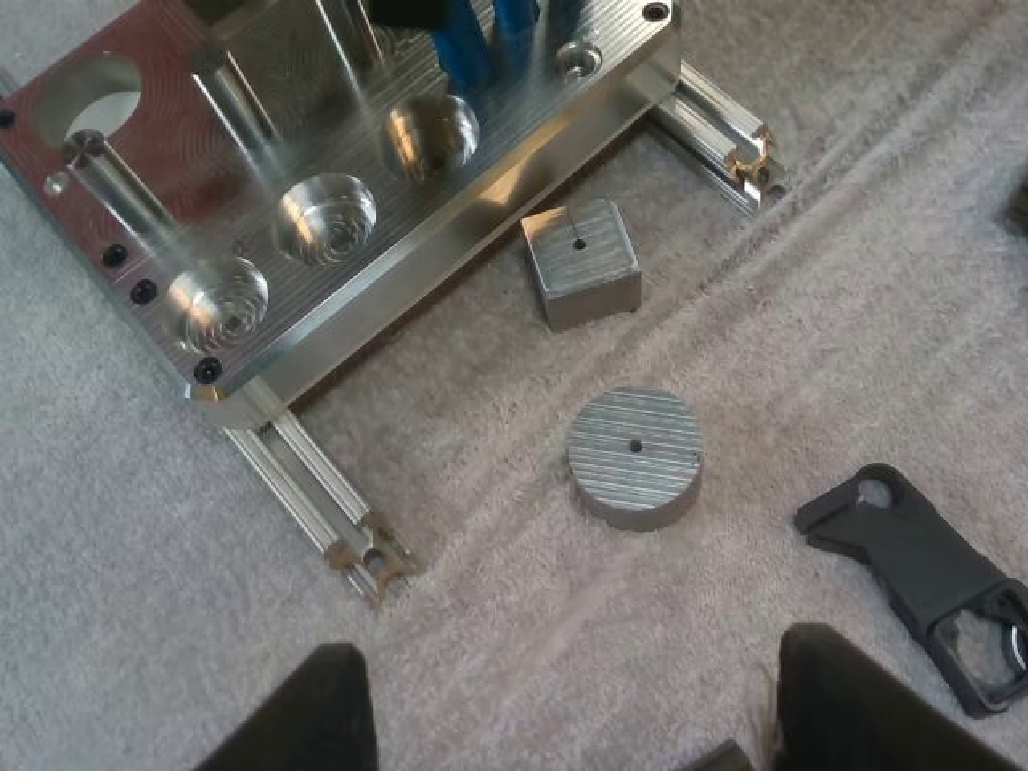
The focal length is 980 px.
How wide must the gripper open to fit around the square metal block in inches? Close to 1.6in.
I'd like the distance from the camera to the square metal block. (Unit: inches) I'd estimate 15.3in.
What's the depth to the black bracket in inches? Roughly 13.4in from the viewpoint.
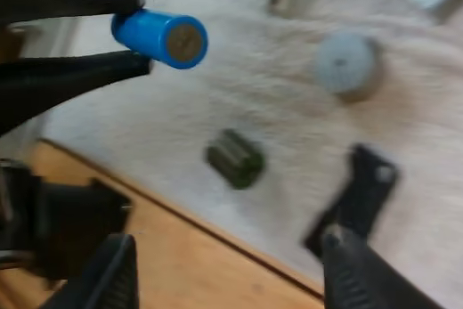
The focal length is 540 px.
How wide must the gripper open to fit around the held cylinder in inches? Close to 0.7in.
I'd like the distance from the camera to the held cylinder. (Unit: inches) I'd estimate 7.4in.
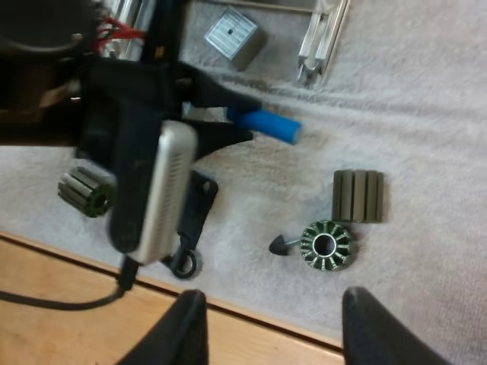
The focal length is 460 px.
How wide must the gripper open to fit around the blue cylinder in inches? Close to 0.7in.
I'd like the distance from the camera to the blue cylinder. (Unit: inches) I'd estimate 14.2in.
